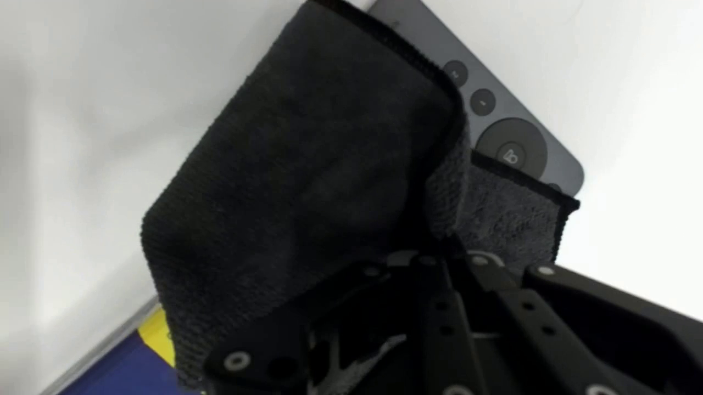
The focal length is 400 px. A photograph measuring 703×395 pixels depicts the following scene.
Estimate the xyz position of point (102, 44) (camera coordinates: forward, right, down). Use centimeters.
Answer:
(18.0, -11.2, -6.9)

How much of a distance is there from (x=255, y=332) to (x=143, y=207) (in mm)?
130

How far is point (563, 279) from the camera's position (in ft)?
0.380

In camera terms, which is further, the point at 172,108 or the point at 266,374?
the point at 172,108

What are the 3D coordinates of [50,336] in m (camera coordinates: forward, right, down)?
(0.200, -0.150, 0.068)

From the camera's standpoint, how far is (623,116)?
0.214 metres

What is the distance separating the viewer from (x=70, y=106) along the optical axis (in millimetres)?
183

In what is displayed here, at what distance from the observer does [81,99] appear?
0.600ft

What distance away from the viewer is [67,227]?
0.192 m

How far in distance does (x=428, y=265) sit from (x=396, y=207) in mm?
40

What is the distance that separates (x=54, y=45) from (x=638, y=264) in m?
0.317

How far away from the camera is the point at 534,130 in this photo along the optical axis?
0.204 metres

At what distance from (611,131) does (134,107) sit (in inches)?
9.45

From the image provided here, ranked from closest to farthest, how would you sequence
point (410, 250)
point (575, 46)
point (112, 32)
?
1. point (410, 250)
2. point (112, 32)
3. point (575, 46)

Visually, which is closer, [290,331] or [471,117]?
[290,331]

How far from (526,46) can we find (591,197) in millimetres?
89

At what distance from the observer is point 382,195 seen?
162mm

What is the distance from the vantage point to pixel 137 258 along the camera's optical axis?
19.8 centimetres

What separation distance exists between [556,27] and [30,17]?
0.243 m

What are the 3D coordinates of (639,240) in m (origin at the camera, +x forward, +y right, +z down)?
(0.228, 0.161, 0.023)

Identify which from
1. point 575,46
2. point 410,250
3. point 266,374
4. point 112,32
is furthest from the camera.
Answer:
point 575,46

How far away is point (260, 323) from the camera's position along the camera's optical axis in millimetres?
97

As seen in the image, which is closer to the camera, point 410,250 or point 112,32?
point 410,250
